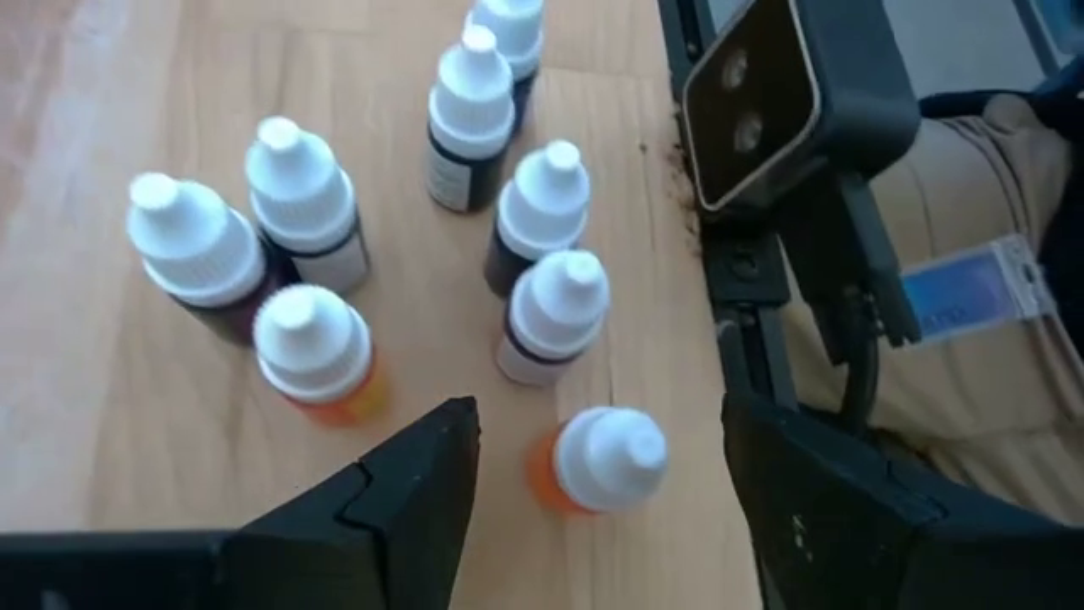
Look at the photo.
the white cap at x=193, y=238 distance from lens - 3in.
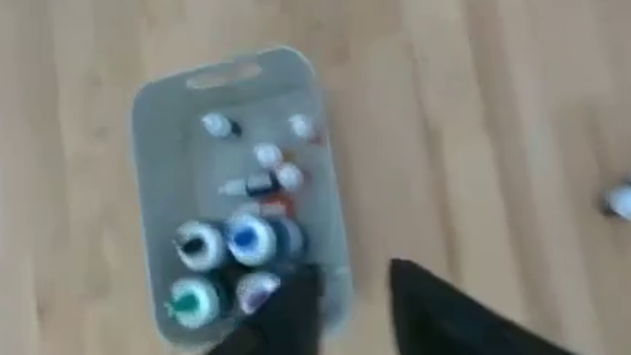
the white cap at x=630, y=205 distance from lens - 12in.
